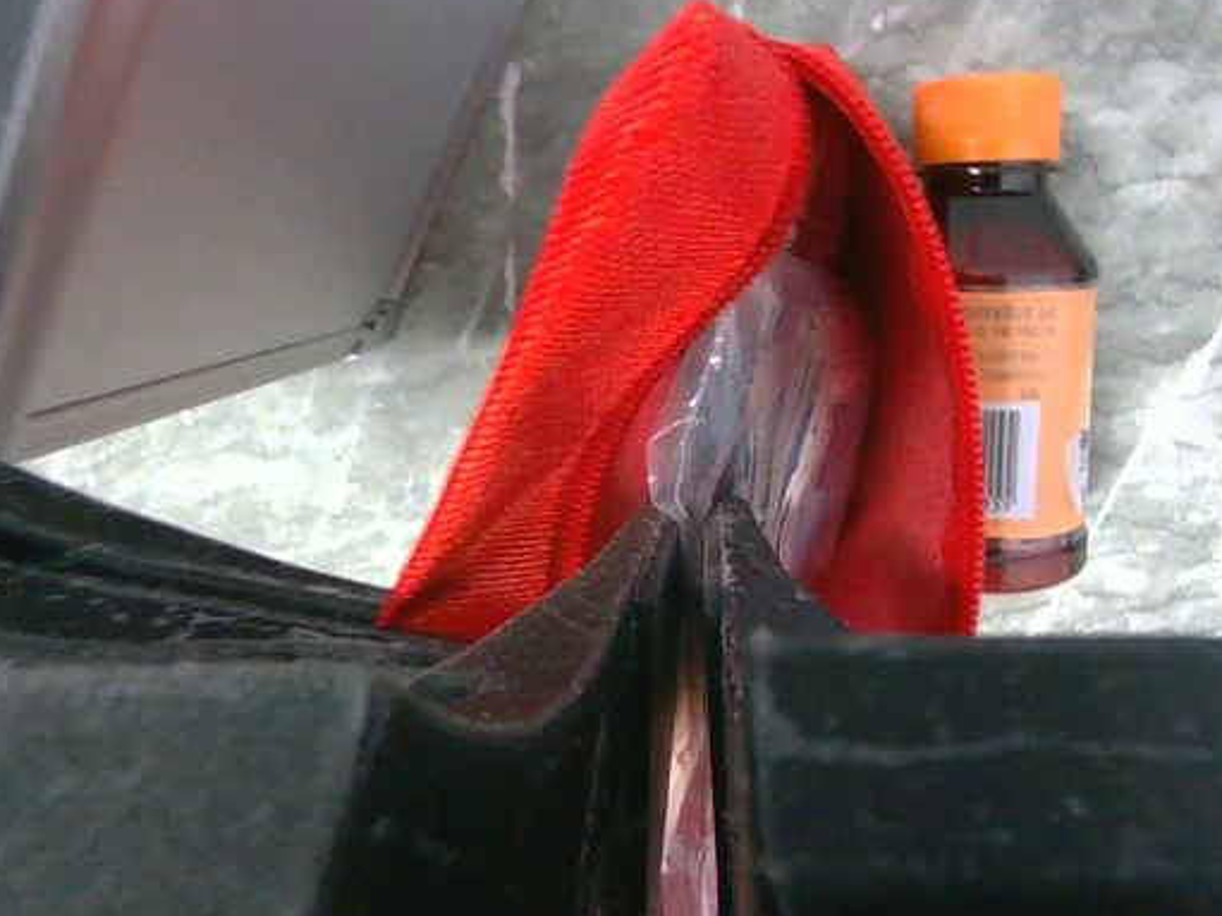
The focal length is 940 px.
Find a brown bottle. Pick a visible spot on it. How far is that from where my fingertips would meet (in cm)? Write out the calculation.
Where the fingertips would meet: pixel (713, 506), depth ≈ 14.9 cm
Brown bottle: pixel (988, 130), depth ≈ 17.5 cm
Ahead = object depth - fingertip depth = 17.5 - 14.9 = 2.6 cm
Right of the fingertips ≈ 5.1 cm
Down from the fingertips ≈ -6.7 cm
Distance = sqrt(ahead^2 + right^2 + down^2) = sqrt(2.6^2 + 5.1^2 + (-6.7)^2) = 8.8 cm
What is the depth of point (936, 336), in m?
0.14
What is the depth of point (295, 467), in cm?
25.1
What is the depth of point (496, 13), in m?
0.20
